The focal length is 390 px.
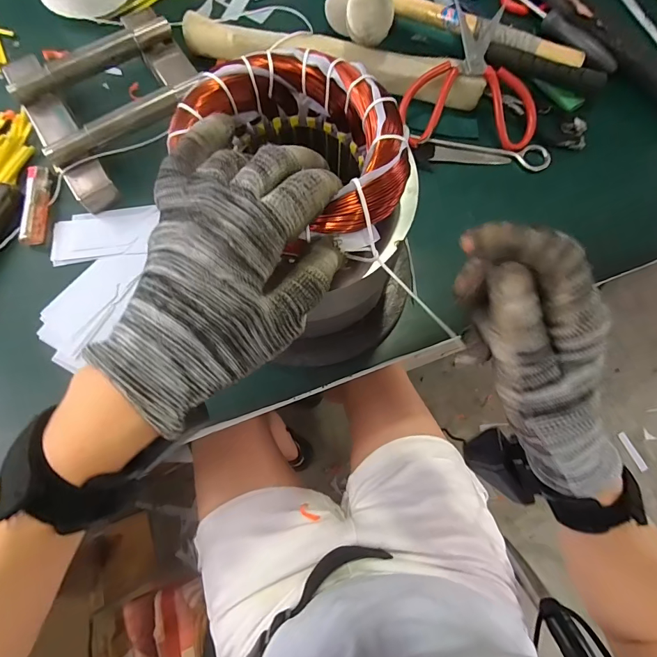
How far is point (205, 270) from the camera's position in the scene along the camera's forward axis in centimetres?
16.4

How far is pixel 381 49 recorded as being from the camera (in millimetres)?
424

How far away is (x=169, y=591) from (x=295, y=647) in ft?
0.833

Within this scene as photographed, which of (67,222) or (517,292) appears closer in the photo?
(517,292)

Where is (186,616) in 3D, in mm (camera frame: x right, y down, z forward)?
(-180, 364, 484)

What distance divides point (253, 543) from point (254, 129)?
42.9 cm

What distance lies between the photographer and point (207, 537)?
0.490 metres

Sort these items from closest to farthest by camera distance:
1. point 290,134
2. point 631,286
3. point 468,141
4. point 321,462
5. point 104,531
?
point 290,134 < point 468,141 < point 104,531 < point 321,462 < point 631,286

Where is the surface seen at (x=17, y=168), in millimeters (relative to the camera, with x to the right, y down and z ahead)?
(-324, -166, 407)

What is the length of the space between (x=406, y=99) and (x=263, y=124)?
0.734 feet

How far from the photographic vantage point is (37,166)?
1.339 ft

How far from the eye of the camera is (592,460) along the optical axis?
0.213 meters

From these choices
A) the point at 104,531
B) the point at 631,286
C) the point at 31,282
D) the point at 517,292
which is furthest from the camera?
the point at 631,286

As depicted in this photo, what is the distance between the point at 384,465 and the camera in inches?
20.04

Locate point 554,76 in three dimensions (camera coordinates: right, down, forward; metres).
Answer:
(0.244, -0.272, 0.422)

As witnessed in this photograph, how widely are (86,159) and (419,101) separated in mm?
358

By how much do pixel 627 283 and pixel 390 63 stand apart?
1230 millimetres

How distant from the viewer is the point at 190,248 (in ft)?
0.550

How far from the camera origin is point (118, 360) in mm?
160

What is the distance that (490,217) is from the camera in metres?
0.438

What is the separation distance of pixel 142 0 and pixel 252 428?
56.8 centimetres

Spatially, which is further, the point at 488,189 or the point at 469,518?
the point at 469,518

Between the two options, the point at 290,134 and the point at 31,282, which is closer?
the point at 290,134
